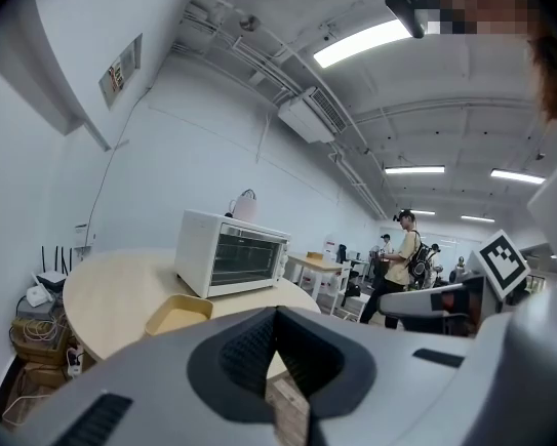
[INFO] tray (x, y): (178,315)
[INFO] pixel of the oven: (230,253)
